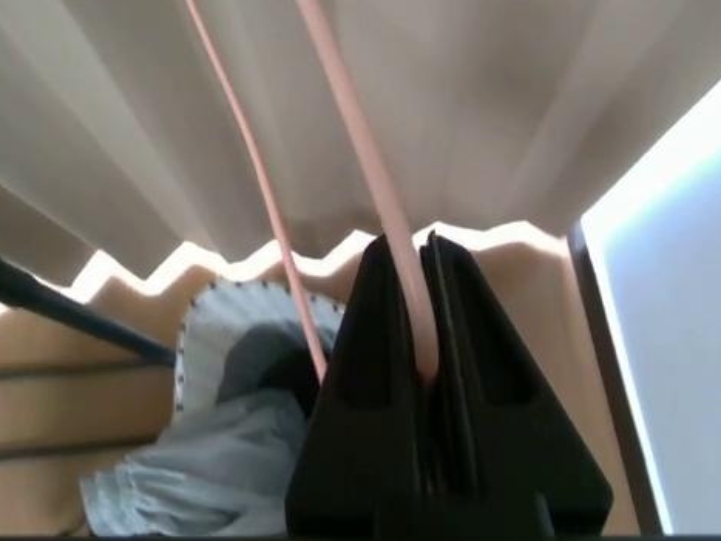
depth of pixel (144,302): 1034 millimeters
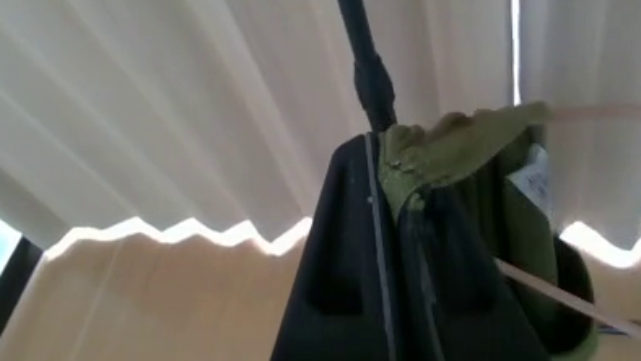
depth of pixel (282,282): 1351 millimeters
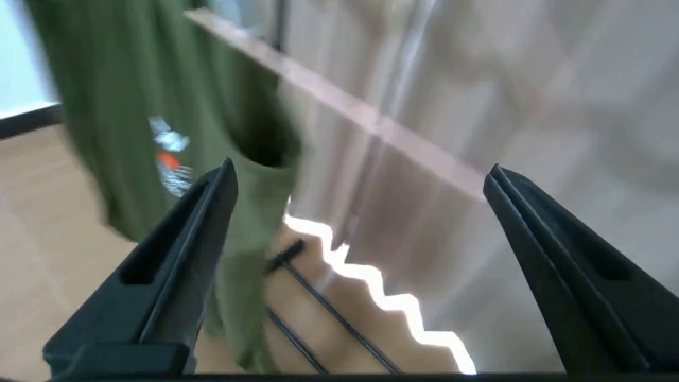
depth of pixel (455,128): 733 millimeters
